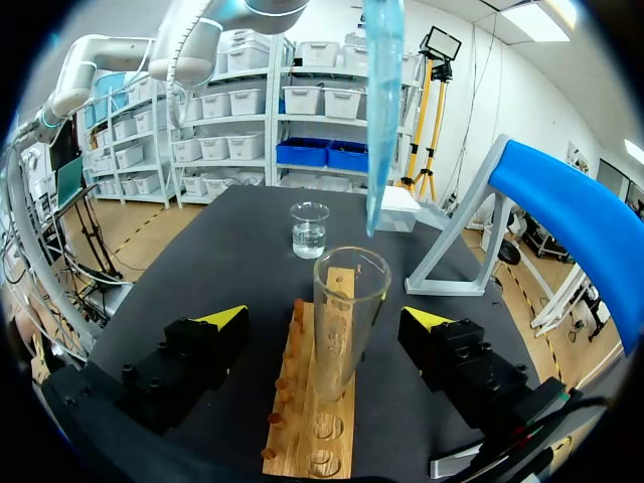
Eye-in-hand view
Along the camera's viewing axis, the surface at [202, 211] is 49 centimeters out.
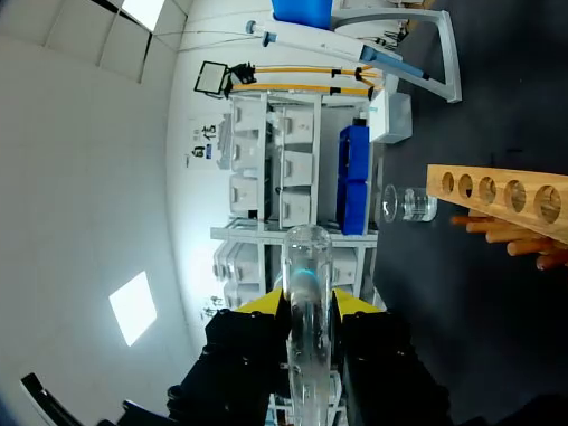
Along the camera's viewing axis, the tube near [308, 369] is 12 centimeters out.
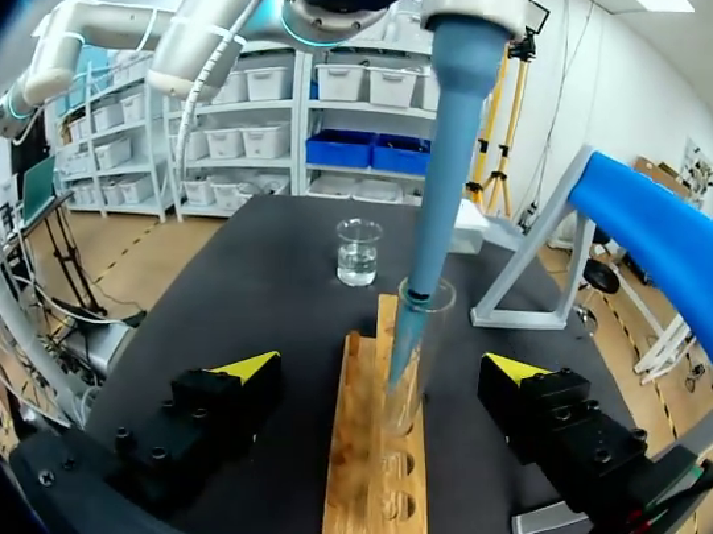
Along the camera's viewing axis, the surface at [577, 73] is 140 centimeters out.
